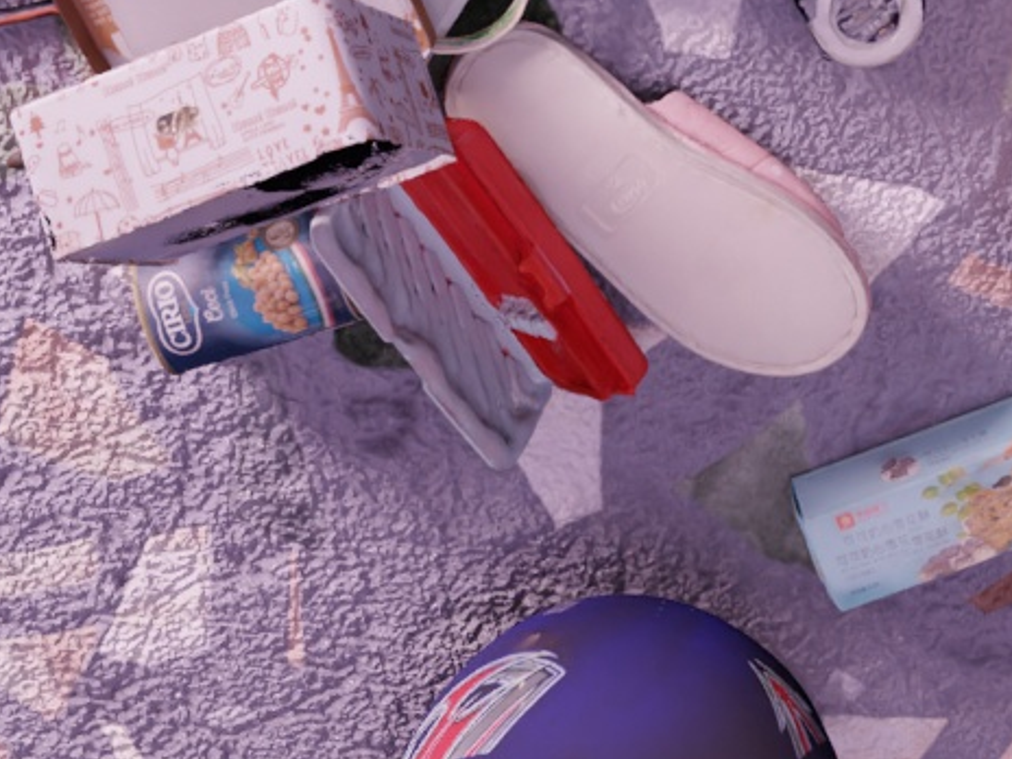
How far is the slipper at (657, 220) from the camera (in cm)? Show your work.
Opposite edges: (490, 43), (842, 355)
Actual span parallel to the image plane ≈ 26.1 cm
Apparent span = sqrt((842 - 490)^2 + (355 - 43)^2) = 470 px
Focal length ≈ 2000 px
Distance = focal length * actual span / apparent span = 2000 * 26.1 / 470 = 111.1 cm
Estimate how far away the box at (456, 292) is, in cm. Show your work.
Opposite edges: (446, 119), (640, 382)
Actual span parallel to the image plane ≈ 17.8 cm
Apparent span = sqrt((640 - 446)^2 + (382 - 119)^2) = 327 px
Distance = focal length * actual span / apparent span = 2000 * 17.8 / 327 = 108.9 cm
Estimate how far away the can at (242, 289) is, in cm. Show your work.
Opposite edges: (140, 327), (328, 273)
Actual span parallel to the image plane ≈ 10.8 cm
Apparent span = sqrt((328 - 140)^2 + (327 - 273)^2) = 196 px
Distance = focal length * actual span / apparent span = 2000 * 10.8 / 196 = 110.2 cm
